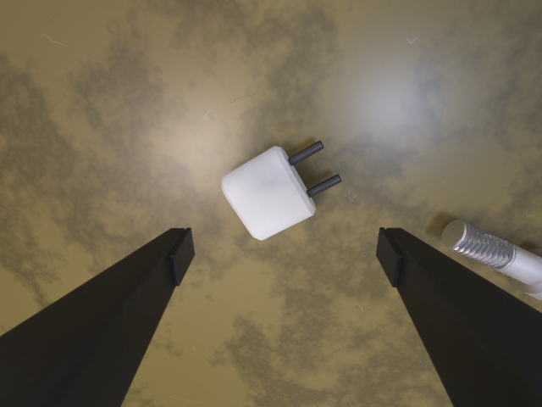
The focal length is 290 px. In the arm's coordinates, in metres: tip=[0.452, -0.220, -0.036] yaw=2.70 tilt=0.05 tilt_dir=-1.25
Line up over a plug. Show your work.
Plug: at (273, 191)
Where the gripper would land: (287, 198)
Offset right in the image ≈ -0.006 m
Offset up in the image ≈ 0.004 m
Image right, in the arm's axes = (cos(yaw), sin(yaw)) = (cos(2.70), sin(2.70)) = (-0.904, 0.427)
Image up, in the arm's axes = (-sin(yaw), cos(yaw)) = (-0.427, -0.904)
Move = offset right · image right + offset up · image up = -0.006 · (-0.904, 0.427) + 0.004 · (-0.427, -0.904) = (0.004, -0.006) m
Goal = tip + move = (0.452, -0.220) + (0.004, -0.006) = (0.456, -0.226) m
Length of the move = √(0.004² + (-0.006)²) = 0.007 m
Lined up already (within 0.02 m)? 0.007 < 0.02, so yes
